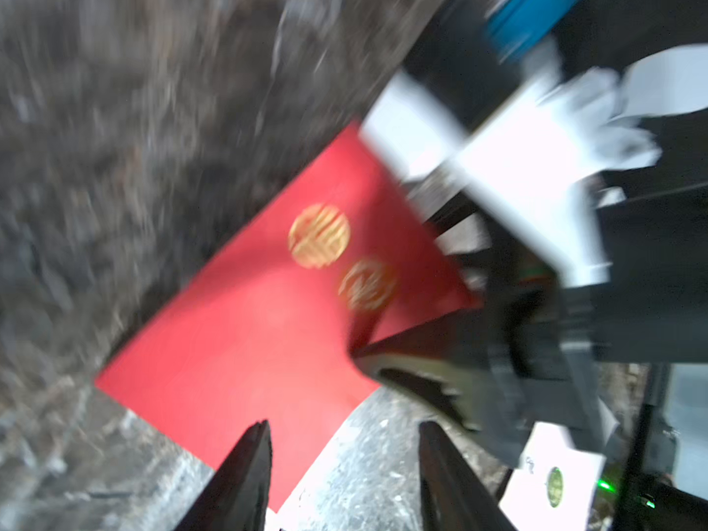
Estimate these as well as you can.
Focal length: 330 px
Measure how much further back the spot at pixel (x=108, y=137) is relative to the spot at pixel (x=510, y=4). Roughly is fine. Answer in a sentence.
With the spot at pixel (x=510, y=4) set to zero depth, the spot at pixel (x=108, y=137) sits at 6 cm.

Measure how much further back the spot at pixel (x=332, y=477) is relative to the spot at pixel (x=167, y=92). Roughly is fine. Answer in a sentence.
With the spot at pixel (x=167, y=92) set to zero depth, the spot at pixel (x=332, y=477) sits at 3 cm.

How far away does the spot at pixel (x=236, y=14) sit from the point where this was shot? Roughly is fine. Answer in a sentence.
In this image, the depth of the spot at pixel (x=236, y=14) is roughly 18 cm.

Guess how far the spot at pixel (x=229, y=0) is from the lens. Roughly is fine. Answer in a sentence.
In this image, the depth of the spot at pixel (x=229, y=0) is roughly 18 cm.

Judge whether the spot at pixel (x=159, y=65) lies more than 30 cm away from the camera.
No.

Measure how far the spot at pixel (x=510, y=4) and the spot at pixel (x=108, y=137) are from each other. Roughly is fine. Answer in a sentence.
As the crow flies, the spot at pixel (x=510, y=4) to the spot at pixel (x=108, y=137) is 17 cm.

